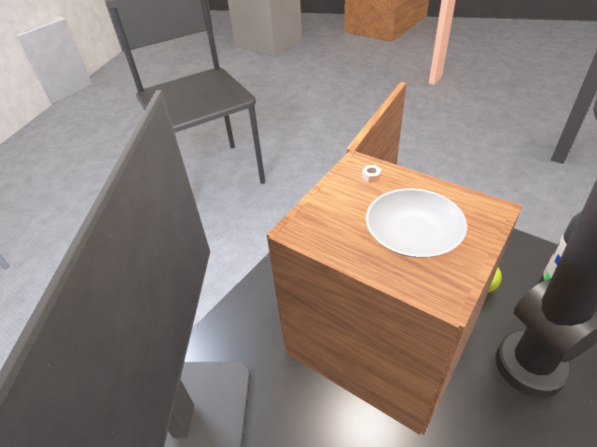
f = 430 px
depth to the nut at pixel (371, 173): 27.1 inches
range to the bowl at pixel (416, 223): 23.6 inches
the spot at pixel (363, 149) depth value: 30.8 inches
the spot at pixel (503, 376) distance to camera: 29.9 inches
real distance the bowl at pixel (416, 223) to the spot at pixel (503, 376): 14.6 inches
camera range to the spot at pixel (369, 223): 22.7 inches
